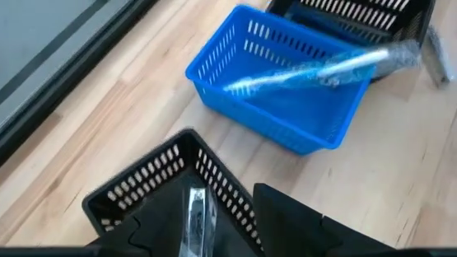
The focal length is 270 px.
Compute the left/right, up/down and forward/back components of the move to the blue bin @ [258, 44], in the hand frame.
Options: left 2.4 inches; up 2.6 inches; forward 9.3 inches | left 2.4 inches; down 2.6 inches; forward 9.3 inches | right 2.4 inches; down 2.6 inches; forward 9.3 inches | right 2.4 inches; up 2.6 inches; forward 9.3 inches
right 2.4 inches; up 2.6 inches; forward 9.3 inches
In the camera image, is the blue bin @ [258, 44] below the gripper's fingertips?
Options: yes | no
no
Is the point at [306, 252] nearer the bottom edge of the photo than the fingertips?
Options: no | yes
yes
